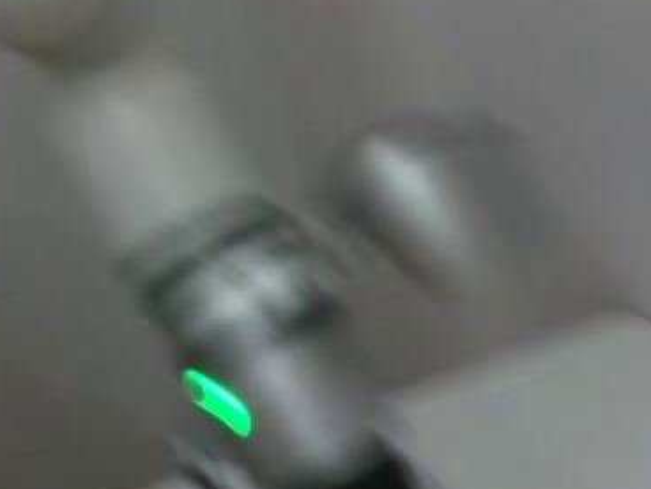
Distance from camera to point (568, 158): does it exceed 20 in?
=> yes
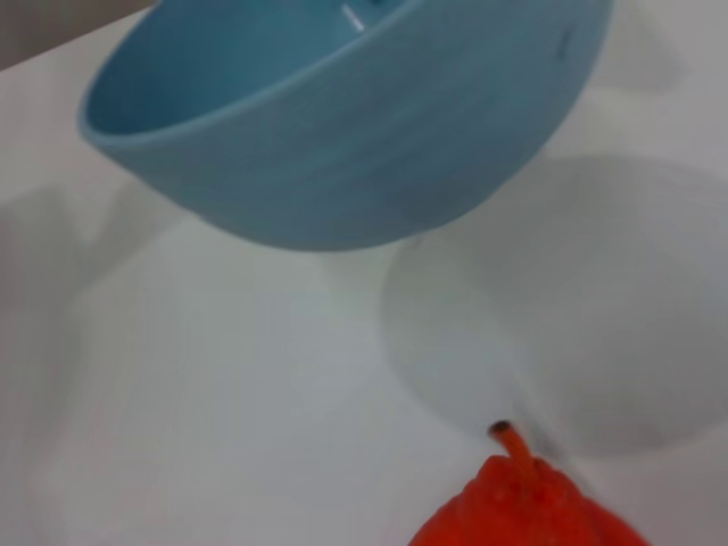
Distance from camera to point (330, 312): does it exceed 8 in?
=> yes
